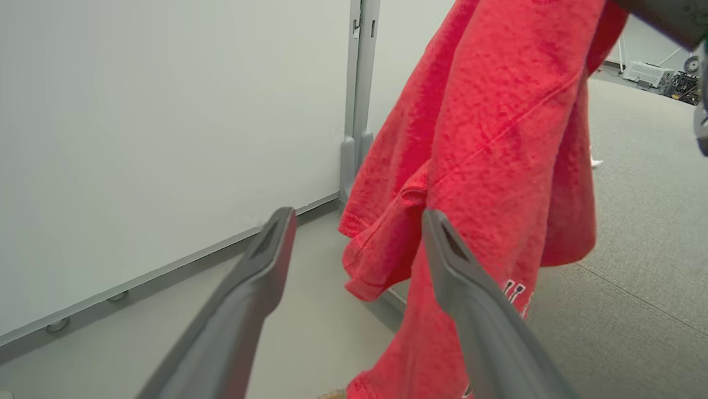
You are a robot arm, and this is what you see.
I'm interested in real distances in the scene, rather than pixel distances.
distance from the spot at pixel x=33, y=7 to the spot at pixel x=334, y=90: 20.0 inches.
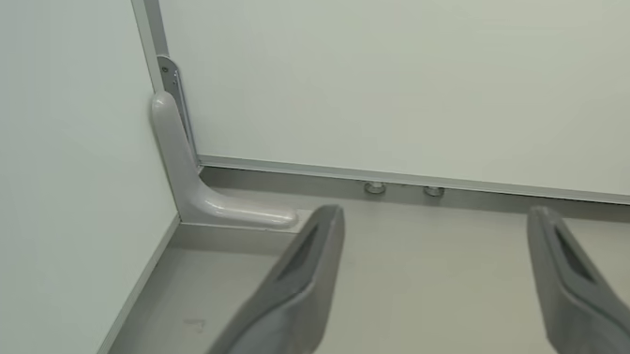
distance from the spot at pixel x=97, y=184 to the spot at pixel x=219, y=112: 10.6 inches.
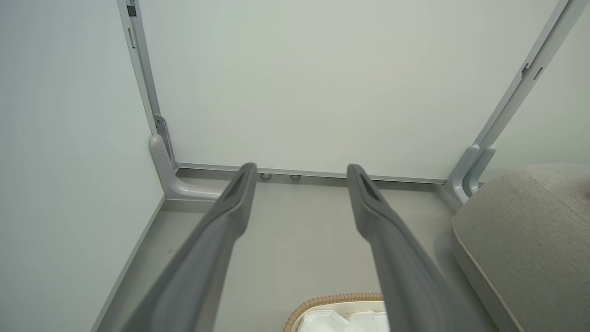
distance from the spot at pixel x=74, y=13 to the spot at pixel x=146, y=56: 9.9 inches.
